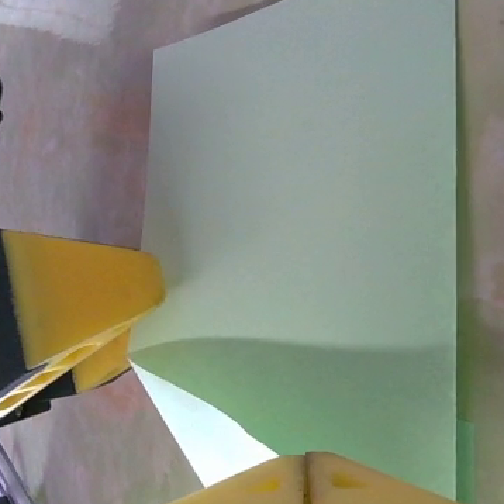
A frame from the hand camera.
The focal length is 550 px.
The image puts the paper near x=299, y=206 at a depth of 15.5 cm.
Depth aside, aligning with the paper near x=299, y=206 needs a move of 0.1 cm left and 2.2 cm up.
